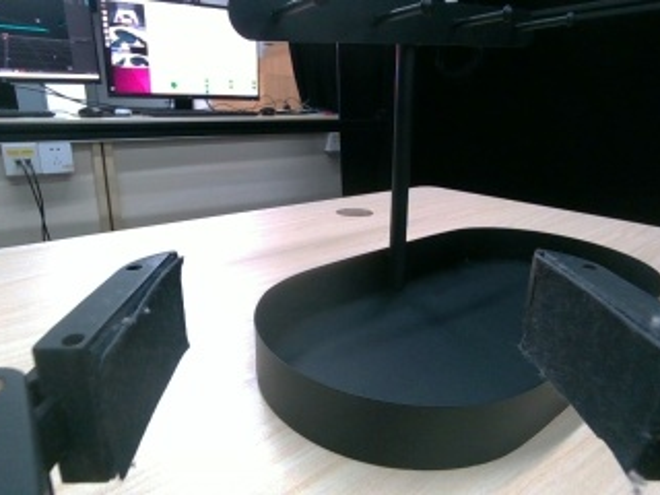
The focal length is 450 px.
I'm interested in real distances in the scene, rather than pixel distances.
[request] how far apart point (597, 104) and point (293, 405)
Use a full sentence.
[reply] The straight-line distance between point (597, 104) and point (293, 405) is 1.019m.
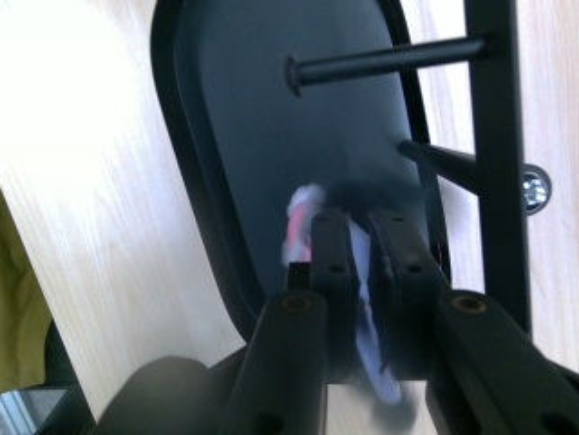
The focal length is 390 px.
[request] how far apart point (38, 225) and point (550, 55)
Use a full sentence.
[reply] The straight-line distance between point (38, 225) and point (550, 55) is 0.376m.
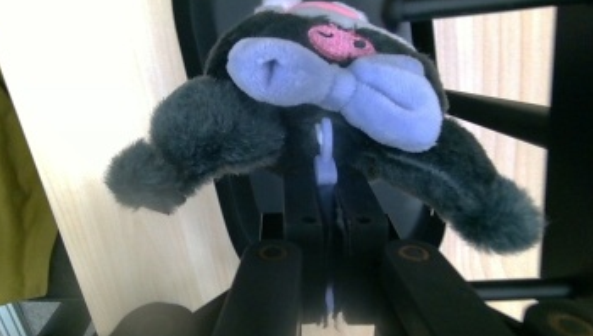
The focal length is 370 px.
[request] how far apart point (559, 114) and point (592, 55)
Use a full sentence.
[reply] The straight-line distance between point (559, 114) and point (592, 55) is 0.016m.
